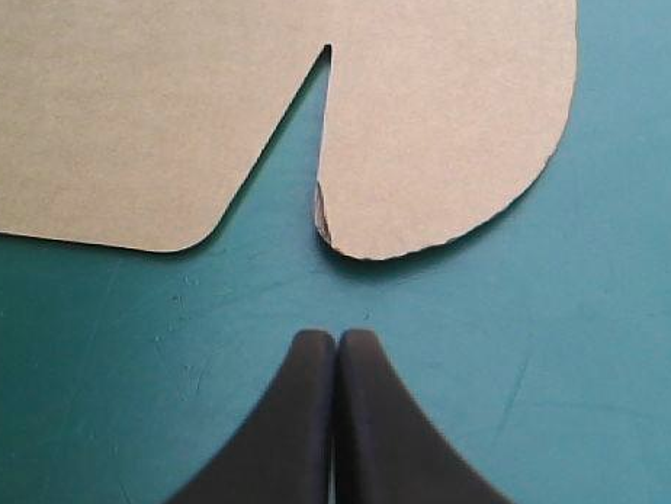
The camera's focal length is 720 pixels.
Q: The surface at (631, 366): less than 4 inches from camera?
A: No
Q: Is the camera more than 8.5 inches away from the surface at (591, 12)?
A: Yes
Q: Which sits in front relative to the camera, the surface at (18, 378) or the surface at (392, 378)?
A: The surface at (392, 378)
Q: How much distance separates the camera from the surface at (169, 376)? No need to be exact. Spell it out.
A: Nine inches
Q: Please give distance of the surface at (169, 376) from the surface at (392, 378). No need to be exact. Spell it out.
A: Six inches
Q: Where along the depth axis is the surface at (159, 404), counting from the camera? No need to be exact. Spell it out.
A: Nine inches
